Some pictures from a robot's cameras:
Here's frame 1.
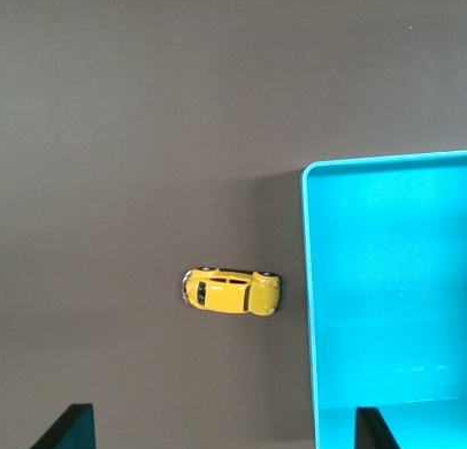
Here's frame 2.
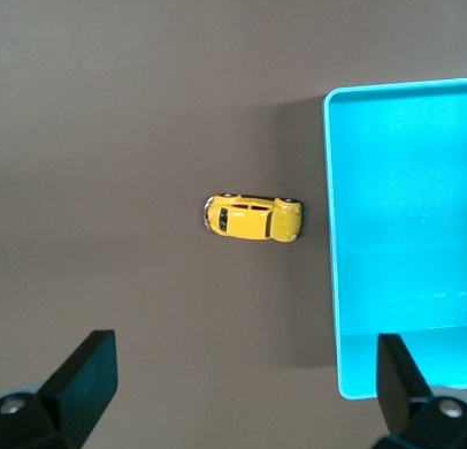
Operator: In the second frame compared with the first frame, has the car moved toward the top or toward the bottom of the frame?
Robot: toward the top
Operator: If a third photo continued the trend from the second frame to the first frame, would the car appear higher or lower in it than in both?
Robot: lower
